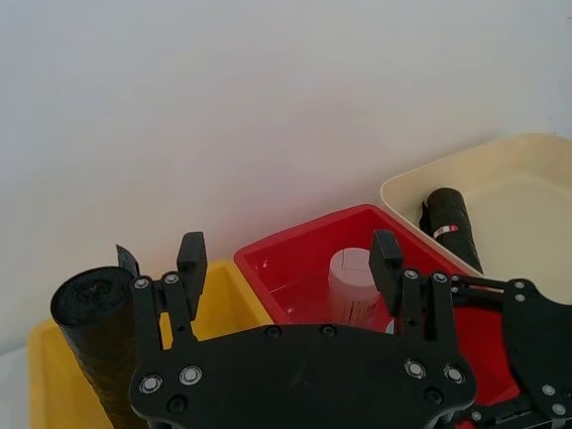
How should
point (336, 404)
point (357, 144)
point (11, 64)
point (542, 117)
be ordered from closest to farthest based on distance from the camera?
point (336, 404), point (11, 64), point (357, 144), point (542, 117)

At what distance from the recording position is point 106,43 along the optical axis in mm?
298

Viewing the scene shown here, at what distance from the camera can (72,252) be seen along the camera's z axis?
1.216ft

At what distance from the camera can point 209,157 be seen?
0.394 meters

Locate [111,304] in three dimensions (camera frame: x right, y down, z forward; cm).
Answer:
(-9.8, 5.1, 21.8)

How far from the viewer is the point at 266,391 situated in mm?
102

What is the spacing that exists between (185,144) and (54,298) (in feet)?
0.640

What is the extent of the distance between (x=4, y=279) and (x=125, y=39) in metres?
0.241

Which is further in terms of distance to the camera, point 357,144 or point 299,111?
point 357,144

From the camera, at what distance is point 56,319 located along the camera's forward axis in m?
0.211

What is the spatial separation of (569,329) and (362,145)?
32.5 centimetres

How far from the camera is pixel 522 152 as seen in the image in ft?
2.153

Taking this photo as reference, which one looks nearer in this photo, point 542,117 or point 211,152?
point 211,152

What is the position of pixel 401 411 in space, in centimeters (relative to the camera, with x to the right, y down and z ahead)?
(2.9, 4.9, 9.7)

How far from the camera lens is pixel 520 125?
2.249 feet

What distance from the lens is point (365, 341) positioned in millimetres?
117

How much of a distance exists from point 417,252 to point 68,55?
0.365 meters

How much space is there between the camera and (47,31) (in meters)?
0.275

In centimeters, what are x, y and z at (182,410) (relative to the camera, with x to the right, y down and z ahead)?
(-2.6, 5.0, 10.0)

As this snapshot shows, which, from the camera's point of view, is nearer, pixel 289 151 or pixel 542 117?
pixel 289 151

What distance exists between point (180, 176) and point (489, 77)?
18.64 inches

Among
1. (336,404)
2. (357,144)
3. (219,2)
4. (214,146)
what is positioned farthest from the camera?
(357,144)

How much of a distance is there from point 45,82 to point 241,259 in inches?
8.98
